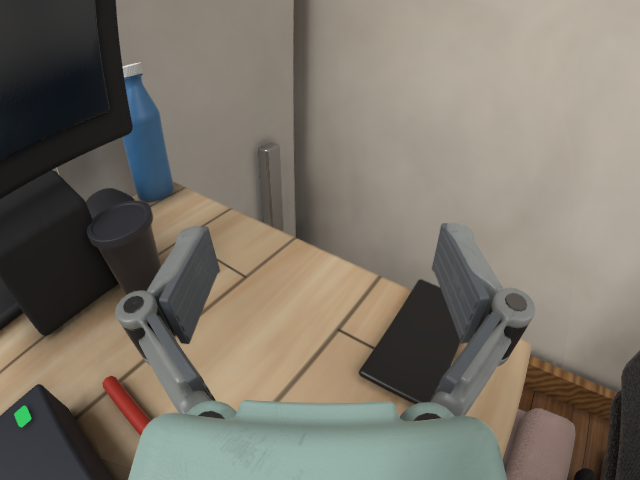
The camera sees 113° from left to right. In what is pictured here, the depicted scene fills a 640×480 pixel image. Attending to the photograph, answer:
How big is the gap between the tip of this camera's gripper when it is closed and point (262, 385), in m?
0.171

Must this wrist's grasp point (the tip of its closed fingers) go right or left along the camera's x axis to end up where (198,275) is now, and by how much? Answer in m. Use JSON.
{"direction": "left", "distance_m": 0.049}

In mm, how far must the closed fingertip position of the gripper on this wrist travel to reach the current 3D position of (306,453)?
96

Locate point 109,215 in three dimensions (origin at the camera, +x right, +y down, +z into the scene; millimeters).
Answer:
(-219, -26, 288)

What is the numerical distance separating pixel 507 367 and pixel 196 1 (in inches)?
30.67

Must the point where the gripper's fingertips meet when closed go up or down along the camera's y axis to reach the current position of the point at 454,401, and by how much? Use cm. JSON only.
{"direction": "down", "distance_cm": 3.9}

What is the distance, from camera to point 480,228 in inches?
33.19

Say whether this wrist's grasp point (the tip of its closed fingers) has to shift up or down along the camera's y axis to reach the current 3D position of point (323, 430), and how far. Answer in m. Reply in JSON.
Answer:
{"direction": "down", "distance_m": 0.031}

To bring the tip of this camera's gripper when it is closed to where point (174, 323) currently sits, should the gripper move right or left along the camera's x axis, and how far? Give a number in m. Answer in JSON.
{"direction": "left", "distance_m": 0.052}

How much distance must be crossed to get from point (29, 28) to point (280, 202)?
32.17 inches

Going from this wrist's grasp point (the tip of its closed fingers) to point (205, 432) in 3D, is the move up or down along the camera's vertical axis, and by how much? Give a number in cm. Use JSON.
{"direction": "down", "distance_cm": 3.2}

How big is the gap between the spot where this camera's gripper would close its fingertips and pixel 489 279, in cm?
6.8

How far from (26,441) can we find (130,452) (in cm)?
8.6

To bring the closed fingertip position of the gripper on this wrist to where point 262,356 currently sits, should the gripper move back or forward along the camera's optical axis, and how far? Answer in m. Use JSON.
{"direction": "forward", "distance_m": 0.135}

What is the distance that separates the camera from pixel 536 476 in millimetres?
536

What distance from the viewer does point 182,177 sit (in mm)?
672

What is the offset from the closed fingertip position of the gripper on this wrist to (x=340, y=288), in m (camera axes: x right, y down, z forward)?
(0.020, 0.049, 0.205)

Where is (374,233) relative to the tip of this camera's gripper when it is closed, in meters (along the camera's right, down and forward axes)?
(0.182, -0.025, 0.948)

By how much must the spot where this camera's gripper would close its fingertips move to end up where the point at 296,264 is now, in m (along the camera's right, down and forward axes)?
(-0.029, 0.025, 0.234)

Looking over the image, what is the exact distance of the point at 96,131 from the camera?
29.2 centimetres
